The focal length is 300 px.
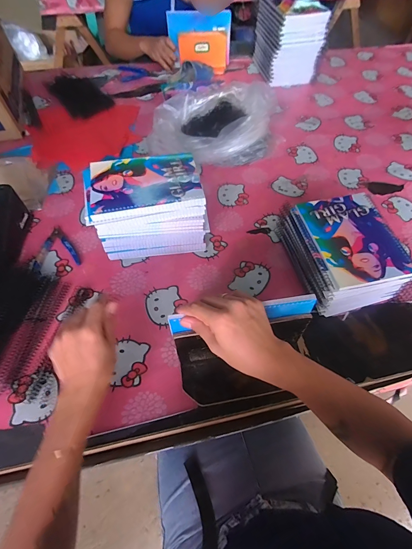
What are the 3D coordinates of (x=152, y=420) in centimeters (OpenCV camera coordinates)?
(-8.1, 22.7, 45.0)

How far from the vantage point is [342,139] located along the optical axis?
0.862 m

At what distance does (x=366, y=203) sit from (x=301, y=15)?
2.335 ft

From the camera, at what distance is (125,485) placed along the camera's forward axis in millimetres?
1145

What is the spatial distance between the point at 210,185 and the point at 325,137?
404mm

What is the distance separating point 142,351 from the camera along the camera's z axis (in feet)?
1.688

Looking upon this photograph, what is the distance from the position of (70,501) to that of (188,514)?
10.44 inches

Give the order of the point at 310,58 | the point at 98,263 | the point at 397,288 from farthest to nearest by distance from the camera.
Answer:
the point at 310,58
the point at 98,263
the point at 397,288

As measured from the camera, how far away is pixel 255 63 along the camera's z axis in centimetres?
117.2

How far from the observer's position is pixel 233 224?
2.237 ft

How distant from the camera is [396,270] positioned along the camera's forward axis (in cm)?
47.6

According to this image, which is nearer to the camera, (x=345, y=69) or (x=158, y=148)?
(x=158, y=148)

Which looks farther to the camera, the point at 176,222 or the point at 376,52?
the point at 376,52

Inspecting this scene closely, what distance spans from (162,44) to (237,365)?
1166 millimetres

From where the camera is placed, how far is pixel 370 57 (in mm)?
1188

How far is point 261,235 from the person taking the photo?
66.2 cm

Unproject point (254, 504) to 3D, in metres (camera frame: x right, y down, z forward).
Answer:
(0.074, 0.356, 0.432)

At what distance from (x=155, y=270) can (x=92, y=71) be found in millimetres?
903

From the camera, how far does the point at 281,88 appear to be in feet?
3.379

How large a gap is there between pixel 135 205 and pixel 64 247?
21.7 cm

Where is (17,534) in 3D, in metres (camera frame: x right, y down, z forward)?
(-0.193, 0.269, 0.302)

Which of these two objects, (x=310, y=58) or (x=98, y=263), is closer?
(x=98, y=263)

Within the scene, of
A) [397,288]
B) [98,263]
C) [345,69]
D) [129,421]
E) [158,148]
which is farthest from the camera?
[345,69]
